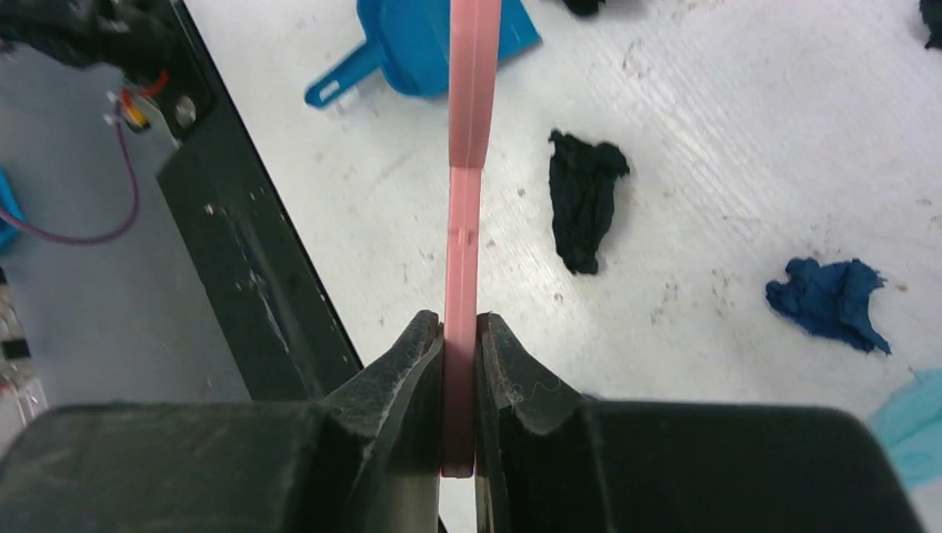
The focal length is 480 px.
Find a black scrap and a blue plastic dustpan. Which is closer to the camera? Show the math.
Black scrap: at (587, 167), depth ≈ 30.5 cm
Blue plastic dustpan: at (403, 49), depth ≈ 38.5 cm
Depths: 30.5 < 38.5
Closer: black scrap
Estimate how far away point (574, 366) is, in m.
0.328
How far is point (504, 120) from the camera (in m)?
0.349
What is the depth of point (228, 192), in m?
0.482
